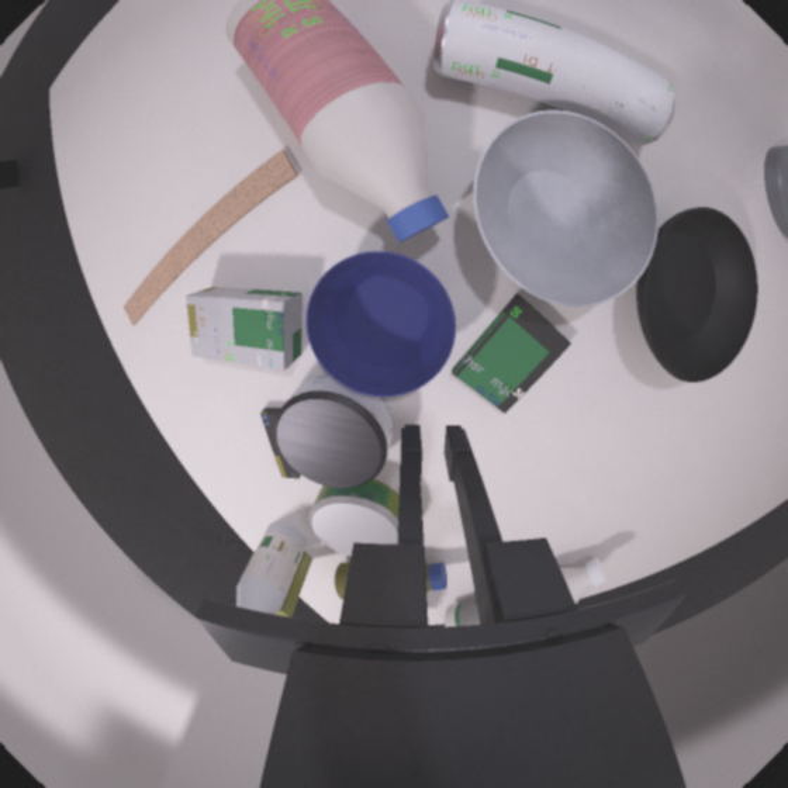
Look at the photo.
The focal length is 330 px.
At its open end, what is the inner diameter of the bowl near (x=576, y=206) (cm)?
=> 10.0
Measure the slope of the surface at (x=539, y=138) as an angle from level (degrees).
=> 59
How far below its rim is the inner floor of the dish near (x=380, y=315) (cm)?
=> 3.4
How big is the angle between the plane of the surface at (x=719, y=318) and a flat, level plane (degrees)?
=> 51
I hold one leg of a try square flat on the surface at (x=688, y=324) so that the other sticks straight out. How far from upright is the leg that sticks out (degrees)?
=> 0
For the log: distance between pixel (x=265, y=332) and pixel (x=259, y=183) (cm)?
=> 10.3
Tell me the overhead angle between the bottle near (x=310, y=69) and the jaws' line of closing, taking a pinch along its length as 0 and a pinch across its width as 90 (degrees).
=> 61
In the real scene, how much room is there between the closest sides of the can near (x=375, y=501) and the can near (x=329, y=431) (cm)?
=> 0.9
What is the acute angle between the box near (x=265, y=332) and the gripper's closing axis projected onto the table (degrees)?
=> 7
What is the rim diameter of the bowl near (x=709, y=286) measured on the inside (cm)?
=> 11.4
